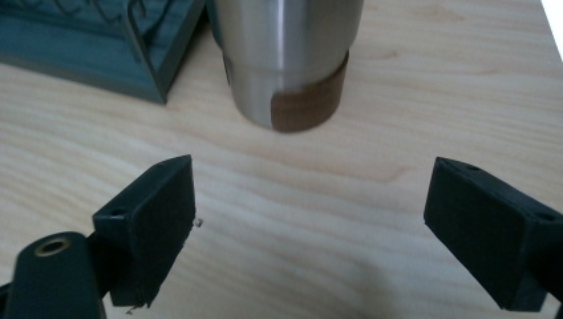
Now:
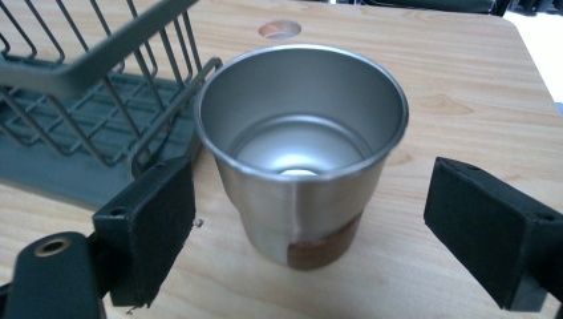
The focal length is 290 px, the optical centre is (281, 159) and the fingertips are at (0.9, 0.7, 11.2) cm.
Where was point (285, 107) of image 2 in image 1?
out of view
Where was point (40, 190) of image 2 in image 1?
[39, 68]
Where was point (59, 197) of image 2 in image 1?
[56, 72]
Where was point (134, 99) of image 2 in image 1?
out of view
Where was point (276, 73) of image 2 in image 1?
out of view
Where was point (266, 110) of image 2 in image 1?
out of view
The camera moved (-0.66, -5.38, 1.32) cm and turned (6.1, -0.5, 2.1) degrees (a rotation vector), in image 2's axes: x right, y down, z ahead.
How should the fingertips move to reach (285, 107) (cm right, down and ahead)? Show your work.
Match in image 1: out of view, so can't triangulate
Depth by eye ≈ 15.0 cm
Right of the camera = (x − centre x) × depth ÷ focal length = (285 − 281) × 15.0 ÷ 290 = 0.2 cm
Down from the camera = (y − centre y) × depth ÷ focal length = (107 − 159) × 15.0 ÷ 290 = -2.7 cm
From the fingertips = (right, down, depth) − fingertips = (0.2, -2.7, 15.0) − (0.9, 0.7, 11.2) = (-0.7, -3.4, 3.8) cm
Would closing now pinch that exact spot? no
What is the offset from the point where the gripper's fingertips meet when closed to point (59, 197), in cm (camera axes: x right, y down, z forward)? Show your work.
Match in image 1: (56, 72)
Lens distortion: small
Corrected for the turn = (56, 72) rotated by (-6.1, 0.5, -2.1) degrees = (63, 113)
Disparity in y = 113 − 197 = -84 px
Pixels from centre = 113 − 159 = -46 px
Depth = (focal length × move down − pixels from centre × move ahead) ÷ disparity = (290 × (-5.38) − (-46) × 1.32) ÷ (-84) = (-1560.2 − (-60.72)) ÷ (-84) = -1499.48 ÷ (-84) = 17.9 cm
Right of the camera ≈ -13.9 cm
Down from the camera ≈ 2.4 cm
From the fingertips = (right, down, depth) − fingertips = (-13.9, 2.4, 17.9) − (0.9, 0.7, 11.2) = (-14.8, 1.7, 6.7) cm
Would closing now pinch that exact spot? no
